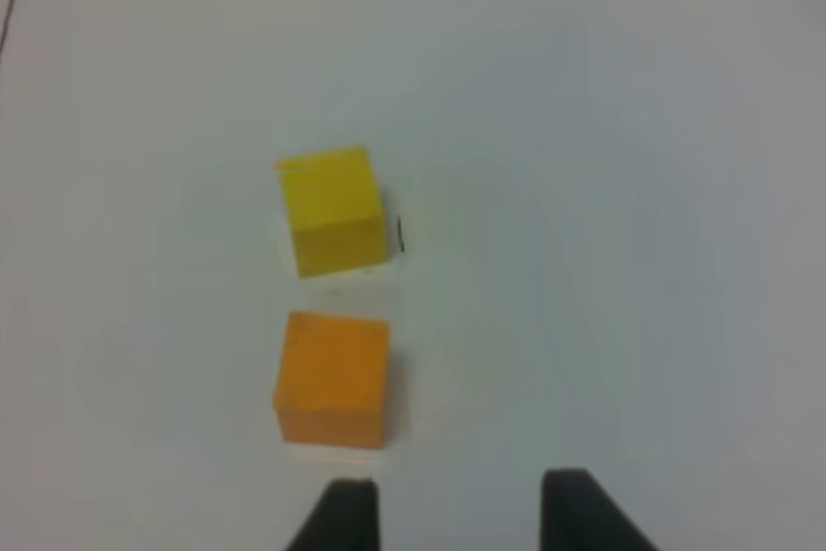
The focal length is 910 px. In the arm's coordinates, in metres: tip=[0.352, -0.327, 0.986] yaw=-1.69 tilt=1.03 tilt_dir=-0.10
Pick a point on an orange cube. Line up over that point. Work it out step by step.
Orange cube: at (335, 377)
Where the gripper would land: below the image
Error right in the image ≈ -0.032 m
Error up in the image ≈ 0.134 m
Image right, in the arm's axes = (cos(yaw), sin(yaw)) = (cos(-1.69), sin(-1.69)) = (-0.119, -0.993)
Image up, in the arm's axes = (-sin(yaw), cos(yaw)) = (0.993, -0.119)
Move = error right * image right + error up * image up = -0.032 * (-0.119, -0.993) + 0.134 * (0.993, -0.119) = (0.137, 0.016) m
New position = tip + move = (0.352, -0.327) + (0.137, 0.016) = (0.489, -0.311) m
Length of the move = sqrt(0.137^2 + 0.016^2) = 0.138 m
Lined up to begin with (within 0.02 m)? 0.138 >= 0.02, so no
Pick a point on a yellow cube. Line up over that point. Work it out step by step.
Yellow cube: at (331, 209)
Where the gripper would land: below the image
Error right in the image ≈ -0.037 m
Error up in the image ≈ 0.214 m
Image right, in the arm's axes = (cos(yaw), sin(yaw)) = (cos(-1.69), sin(-1.69)) = (-0.119, -0.993)
Image up, in the arm's axes = (-sin(yaw), cos(yaw)) = (0.993, -0.119)
Move = error right * image right + error up * image up = -0.037 * (-0.119, -0.993) + 0.214 * (0.993, -0.119) = (0.217, 0.011) m
New position = tip + move = (0.352, -0.327) + (0.217, 0.011) = (0.569, -0.316) m
Length of the move = sqrt(0.217^2 + 0.011^2) = 0.217 m
Lined up to begin with (within 0.02 m)? 0.217 >= 0.02, so no
